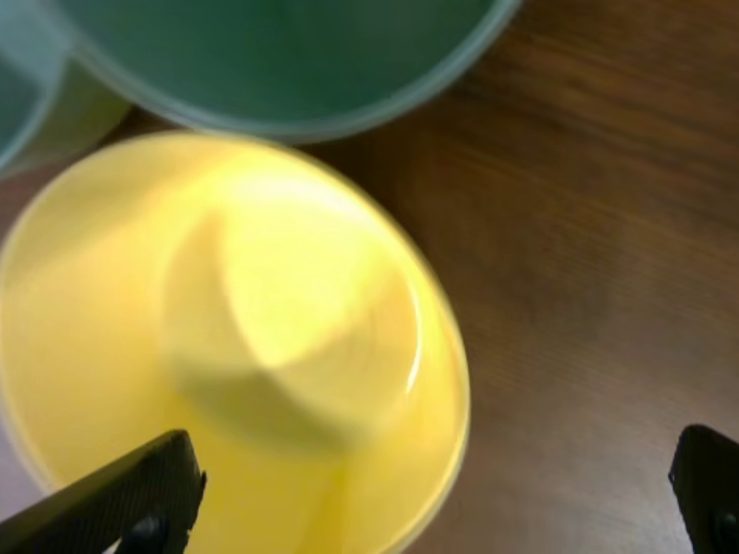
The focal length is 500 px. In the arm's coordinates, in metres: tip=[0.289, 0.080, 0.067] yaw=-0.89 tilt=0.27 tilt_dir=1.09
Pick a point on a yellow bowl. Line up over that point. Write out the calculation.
Yellow bowl: at (219, 307)
Going straight down, the gripper lands at: (452, 387)
Error right in the image ≈ -0.081 m
Error up in the image ≈ 0.008 m
Image right, in the arm's axes = (cos(yaw), sin(yaw)) = (cos(-0.89), sin(-0.89)) = (0.629, -0.777)
Image up, in the arm's axes = (-sin(yaw), cos(yaw)) = (0.777, 0.629)
Move = error right · image right + error up · image up = -0.081 · (0.629, -0.777) + 0.008 · (0.777, 0.629) = (-0.045, 0.068) m
Target = tip + move = (0.289, 0.080) + (-0.045, 0.068) = (0.244, 0.148) m
Length of the move = √((-0.045)² + 0.068²) = 0.082 m
Lined up before the move (within 0.02 m)? 0.082 ≥ 0.02, so no
